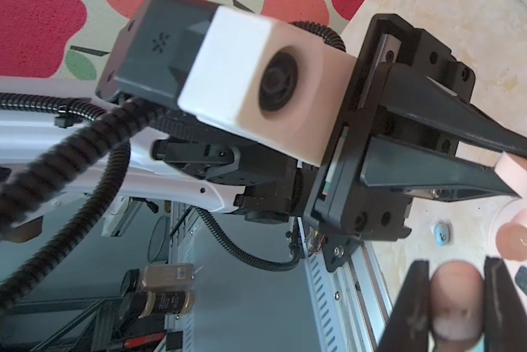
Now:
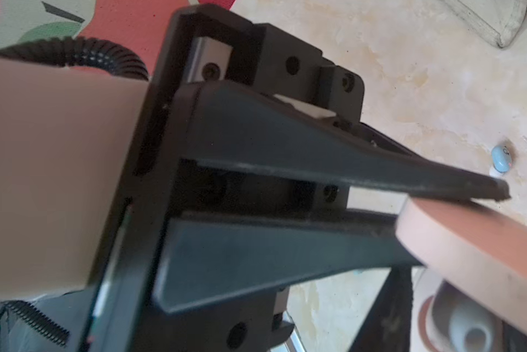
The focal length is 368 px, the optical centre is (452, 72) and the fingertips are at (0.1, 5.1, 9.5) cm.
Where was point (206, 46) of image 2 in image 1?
[388, 40]
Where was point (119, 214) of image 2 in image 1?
[339, 130]
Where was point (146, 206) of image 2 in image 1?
[357, 128]
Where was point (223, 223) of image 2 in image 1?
[399, 145]
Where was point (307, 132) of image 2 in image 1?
[448, 102]
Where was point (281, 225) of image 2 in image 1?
[430, 152]
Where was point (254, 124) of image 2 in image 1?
[419, 91]
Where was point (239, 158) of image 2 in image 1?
[409, 110]
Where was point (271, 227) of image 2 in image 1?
[424, 152]
